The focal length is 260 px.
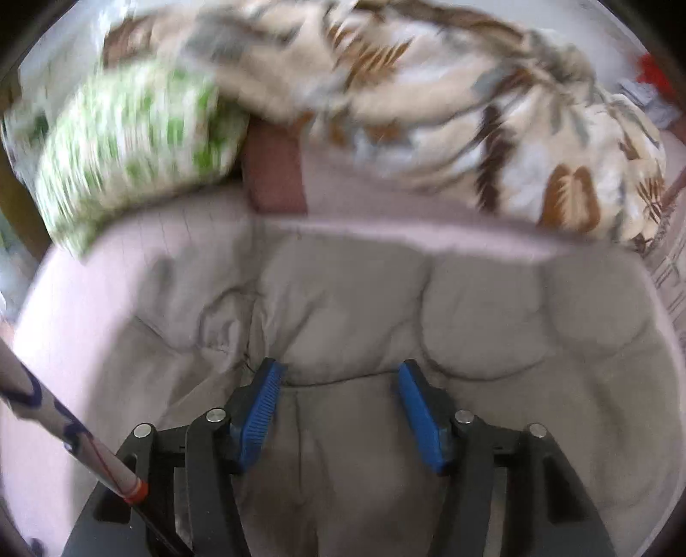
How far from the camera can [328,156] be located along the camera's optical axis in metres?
0.27

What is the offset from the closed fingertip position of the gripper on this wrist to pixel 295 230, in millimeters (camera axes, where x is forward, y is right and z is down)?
(196, -56, -120)

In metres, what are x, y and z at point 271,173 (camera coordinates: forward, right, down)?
(0.309, -0.088, -0.159)

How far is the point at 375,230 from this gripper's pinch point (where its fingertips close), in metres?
0.23

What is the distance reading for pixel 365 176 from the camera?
285mm

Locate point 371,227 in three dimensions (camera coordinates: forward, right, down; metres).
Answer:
(0.322, 0.040, -0.086)

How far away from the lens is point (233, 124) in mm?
231

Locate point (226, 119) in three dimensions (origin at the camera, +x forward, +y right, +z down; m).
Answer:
(0.217, -0.120, -0.189)

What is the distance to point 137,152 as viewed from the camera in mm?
187

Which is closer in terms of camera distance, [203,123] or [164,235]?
[203,123]

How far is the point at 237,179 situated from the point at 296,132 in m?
0.18

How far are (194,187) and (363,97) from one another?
0.29m

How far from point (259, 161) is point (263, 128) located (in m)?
0.05

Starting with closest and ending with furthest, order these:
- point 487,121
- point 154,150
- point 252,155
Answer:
point 154,150 → point 487,121 → point 252,155

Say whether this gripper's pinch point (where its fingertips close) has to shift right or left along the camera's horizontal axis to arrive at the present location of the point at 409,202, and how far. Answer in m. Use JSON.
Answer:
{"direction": "right", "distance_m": 0.088}

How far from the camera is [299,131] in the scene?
9.27 inches

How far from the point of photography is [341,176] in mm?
296

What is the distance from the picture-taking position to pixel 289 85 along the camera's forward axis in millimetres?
196

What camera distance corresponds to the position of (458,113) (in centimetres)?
22.3

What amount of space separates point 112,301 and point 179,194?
0.20m

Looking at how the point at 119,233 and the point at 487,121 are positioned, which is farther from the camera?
the point at 119,233

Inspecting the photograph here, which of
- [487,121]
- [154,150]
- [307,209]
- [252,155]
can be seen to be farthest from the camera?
[307,209]

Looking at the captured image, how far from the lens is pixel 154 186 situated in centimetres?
24.1

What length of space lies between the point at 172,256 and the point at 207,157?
5.38 inches

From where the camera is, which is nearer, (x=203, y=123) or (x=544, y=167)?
(x=203, y=123)

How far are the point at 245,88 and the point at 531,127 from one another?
339mm
